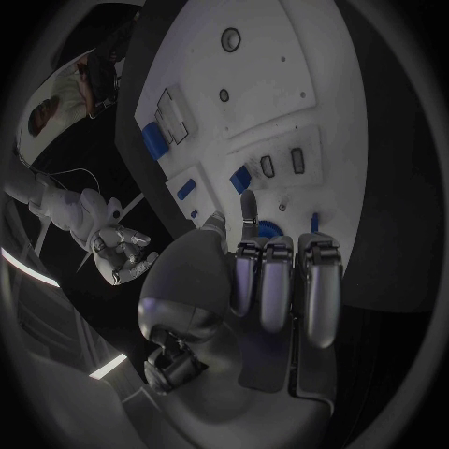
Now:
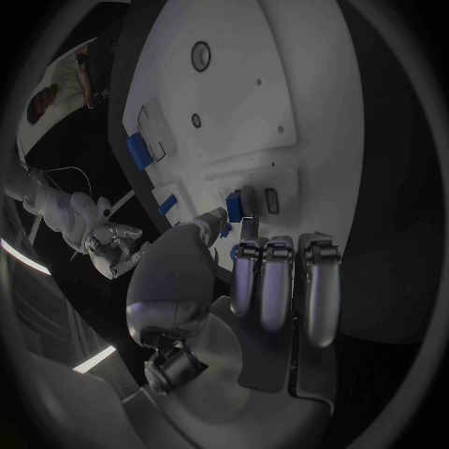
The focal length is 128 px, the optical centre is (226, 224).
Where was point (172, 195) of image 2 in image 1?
[190, 180]
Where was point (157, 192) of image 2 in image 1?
[172, 182]
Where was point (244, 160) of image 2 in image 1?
[270, 127]
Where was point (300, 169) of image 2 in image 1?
[320, 129]
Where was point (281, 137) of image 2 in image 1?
[303, 101]
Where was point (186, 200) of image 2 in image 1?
[206, 182]
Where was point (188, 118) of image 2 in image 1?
[216, 94]
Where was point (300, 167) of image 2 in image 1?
[320, 127]
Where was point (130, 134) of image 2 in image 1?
[143, 126]
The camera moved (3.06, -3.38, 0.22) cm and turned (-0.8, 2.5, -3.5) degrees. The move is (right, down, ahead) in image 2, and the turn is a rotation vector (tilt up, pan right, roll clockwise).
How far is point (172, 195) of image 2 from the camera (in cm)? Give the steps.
In image 1: (190, 180)
Lens distortion: too large to triangulate
Depth by eye ≈ 23.7 cm
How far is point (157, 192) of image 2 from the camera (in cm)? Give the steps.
In image 1: (172, 182)
Lens distortion: too large to triangulate
Depth by eye ≈ 28.8 cm
